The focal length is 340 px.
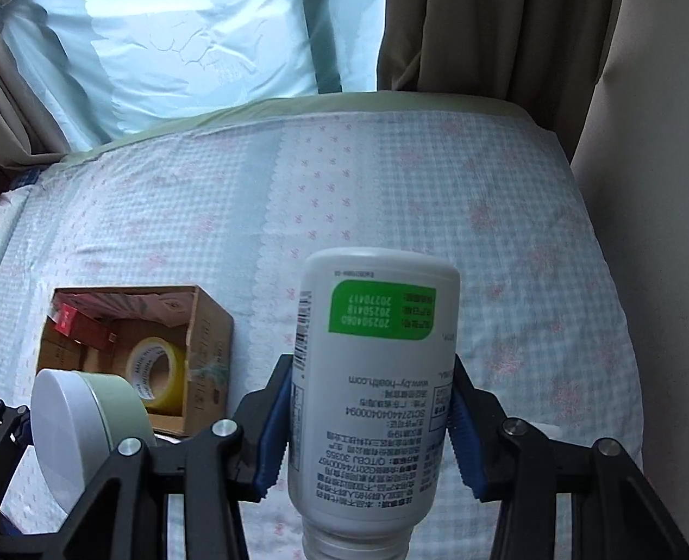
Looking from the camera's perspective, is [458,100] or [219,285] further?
[458,100]

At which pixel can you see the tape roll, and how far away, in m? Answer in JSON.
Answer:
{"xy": [157, 367], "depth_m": 0.410}

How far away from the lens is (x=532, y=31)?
46.5 cm

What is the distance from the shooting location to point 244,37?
72.3 cm

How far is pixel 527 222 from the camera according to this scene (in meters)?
0.431

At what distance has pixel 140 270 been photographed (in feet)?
1.607

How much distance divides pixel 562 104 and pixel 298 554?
0.925 m

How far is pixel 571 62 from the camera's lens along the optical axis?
1.553 feet

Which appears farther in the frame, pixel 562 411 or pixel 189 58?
pixel 189 58

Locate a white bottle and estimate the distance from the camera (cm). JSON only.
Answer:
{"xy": [371, 396], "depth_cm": 7.9}

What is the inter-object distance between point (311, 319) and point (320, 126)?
0.576m

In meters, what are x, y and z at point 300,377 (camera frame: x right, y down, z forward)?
(-0.012, 0.027, 0.089)

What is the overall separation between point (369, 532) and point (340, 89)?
1.003 metres

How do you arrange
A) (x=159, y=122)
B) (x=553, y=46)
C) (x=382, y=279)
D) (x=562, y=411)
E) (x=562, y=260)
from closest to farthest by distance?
(x=382, y=279) < (x=562, y=411) < (x=562, y=260) < (x=553, y=46) < (x=159, y=122)

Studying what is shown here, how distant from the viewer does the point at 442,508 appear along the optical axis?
0.289 meters

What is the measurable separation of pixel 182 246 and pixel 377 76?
0.566m

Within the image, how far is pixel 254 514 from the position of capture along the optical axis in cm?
30.9

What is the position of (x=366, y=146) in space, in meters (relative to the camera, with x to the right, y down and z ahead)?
(0.036, -0.229, 0.542)

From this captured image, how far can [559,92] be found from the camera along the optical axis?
54.5cm
